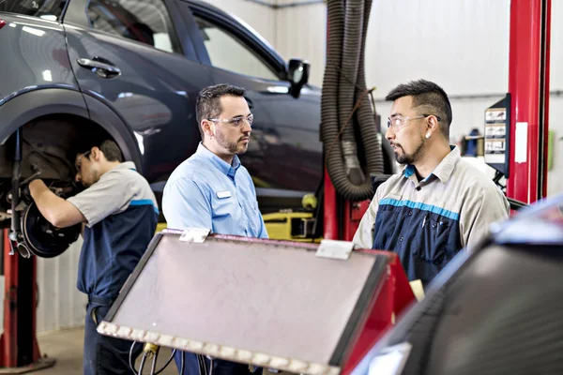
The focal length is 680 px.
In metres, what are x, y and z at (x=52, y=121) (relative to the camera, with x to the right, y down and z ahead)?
(-1.17, -0.34, 3.45)

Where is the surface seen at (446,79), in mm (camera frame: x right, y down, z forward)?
(2247, -1479, 9219)

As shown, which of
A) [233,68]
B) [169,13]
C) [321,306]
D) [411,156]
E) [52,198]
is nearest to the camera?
[321,306]

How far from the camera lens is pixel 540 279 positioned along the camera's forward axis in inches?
48.6

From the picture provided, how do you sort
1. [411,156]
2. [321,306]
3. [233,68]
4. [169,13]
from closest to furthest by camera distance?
[321,306]
[411,156]
[169,13]
[233,68]

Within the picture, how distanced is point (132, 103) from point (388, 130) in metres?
1.59

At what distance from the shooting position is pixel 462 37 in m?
9.04

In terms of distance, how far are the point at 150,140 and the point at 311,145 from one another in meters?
1.42

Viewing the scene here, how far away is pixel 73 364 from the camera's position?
4.92m

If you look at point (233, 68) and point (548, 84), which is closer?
point (548, 84)

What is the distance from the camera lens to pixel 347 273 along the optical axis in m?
1.51

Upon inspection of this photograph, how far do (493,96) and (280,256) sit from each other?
796 centimetres

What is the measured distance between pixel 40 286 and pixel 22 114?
3.08 m

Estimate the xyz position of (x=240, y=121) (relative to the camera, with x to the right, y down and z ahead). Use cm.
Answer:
(-17, -28, 287)

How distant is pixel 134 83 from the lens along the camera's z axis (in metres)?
3.60

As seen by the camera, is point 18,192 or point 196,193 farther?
point 18,192

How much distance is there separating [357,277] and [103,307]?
224 cm

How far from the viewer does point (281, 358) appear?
4.68 ft

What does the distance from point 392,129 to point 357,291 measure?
3.78 feet

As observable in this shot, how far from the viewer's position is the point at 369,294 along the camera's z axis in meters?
1.44

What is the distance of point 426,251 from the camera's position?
224cm

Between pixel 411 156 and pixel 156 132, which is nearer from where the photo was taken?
pixel 411 156

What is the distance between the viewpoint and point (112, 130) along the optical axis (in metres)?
3.49
